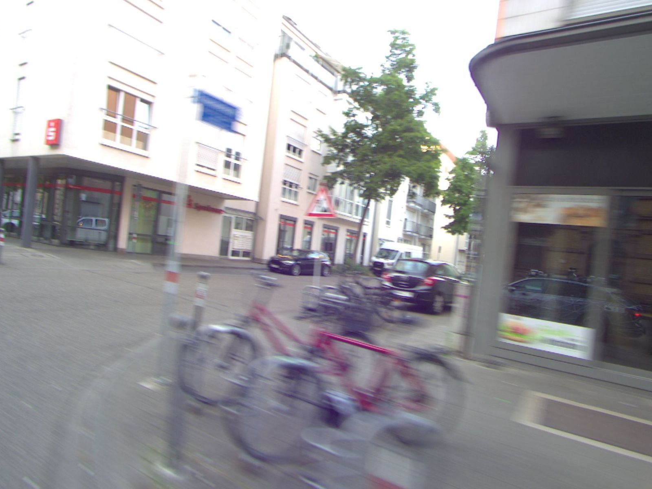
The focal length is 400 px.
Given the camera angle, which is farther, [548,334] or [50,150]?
[50,150]

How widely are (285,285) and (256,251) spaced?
30.9ft

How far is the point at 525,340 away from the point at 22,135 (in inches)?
692

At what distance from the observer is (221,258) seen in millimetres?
22856

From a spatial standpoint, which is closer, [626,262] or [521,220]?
[521,220]

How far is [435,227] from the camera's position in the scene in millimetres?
55640

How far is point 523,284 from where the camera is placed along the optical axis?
597 centimetres

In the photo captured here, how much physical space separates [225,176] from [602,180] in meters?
16.2

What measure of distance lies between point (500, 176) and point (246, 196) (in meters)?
15.6

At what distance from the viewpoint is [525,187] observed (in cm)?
578

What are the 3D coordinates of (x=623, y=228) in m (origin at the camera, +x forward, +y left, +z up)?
(9.27, -6.86, 0.35)

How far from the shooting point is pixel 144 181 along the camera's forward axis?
58.1ft

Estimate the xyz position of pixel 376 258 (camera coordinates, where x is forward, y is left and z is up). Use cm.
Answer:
(3031, -378, -105)

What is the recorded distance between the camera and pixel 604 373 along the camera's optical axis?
16.9 feet

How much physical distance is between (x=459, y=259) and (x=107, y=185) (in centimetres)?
4816

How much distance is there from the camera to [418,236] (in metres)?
42.3

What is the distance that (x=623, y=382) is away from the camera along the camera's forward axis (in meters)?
5.01

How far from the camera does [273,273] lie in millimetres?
21128

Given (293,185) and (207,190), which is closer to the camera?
(207,190)

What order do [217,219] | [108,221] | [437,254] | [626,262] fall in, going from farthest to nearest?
[437,254], [217,219], [108,221], [626,262]

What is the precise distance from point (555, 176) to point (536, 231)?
0.78m

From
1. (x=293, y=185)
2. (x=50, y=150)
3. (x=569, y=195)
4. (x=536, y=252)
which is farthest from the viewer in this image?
(x=293, y=185)

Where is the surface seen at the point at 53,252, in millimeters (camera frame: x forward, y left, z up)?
(14795, 10003, -286)
